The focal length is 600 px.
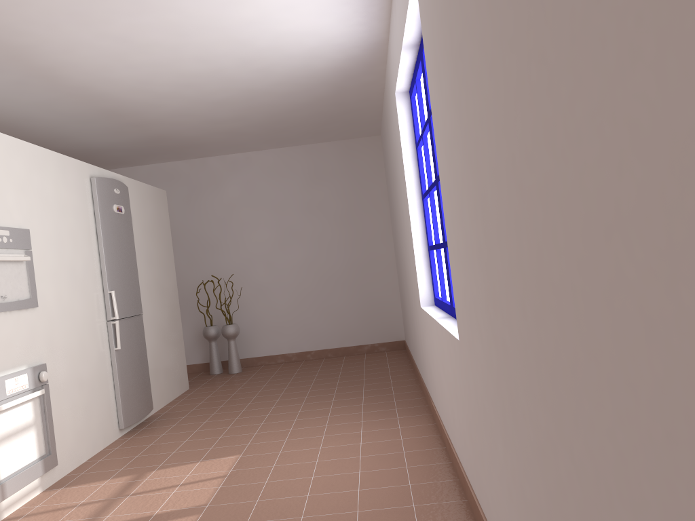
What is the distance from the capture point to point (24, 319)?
3349mm

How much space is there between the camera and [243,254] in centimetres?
705

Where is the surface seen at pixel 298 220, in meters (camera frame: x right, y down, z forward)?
(-0.58, -0.46, 7.04)

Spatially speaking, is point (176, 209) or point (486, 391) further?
point (176, 209)

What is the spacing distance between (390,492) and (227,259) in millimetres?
4755

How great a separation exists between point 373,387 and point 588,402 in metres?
4.22

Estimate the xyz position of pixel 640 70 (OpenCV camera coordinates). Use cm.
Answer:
(30, -20, 62)

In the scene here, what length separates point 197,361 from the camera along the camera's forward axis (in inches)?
278

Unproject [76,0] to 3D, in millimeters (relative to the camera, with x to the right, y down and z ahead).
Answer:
(-1336, -1282, 2965)

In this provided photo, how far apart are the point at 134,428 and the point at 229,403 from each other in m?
0.80

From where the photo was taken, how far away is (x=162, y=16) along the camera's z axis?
3.26 metres

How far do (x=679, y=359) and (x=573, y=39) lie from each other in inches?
17.1

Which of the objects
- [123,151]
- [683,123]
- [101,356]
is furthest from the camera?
[123,151]

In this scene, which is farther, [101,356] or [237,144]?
[237,144]

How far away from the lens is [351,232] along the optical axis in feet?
23.0

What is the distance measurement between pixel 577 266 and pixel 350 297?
615 centimetres

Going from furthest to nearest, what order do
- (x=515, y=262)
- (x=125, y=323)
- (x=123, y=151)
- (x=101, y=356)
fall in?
(x=123, y=151), (x=125, y=323), (x=101, y=356), (x=515, y=262)

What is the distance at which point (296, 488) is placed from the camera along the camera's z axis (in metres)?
2.91

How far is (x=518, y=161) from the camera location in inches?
44.6

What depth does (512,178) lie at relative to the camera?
119 centimetres

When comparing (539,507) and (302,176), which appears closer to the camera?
(539,507)

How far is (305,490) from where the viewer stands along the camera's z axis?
286 cm

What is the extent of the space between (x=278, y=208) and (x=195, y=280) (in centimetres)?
130
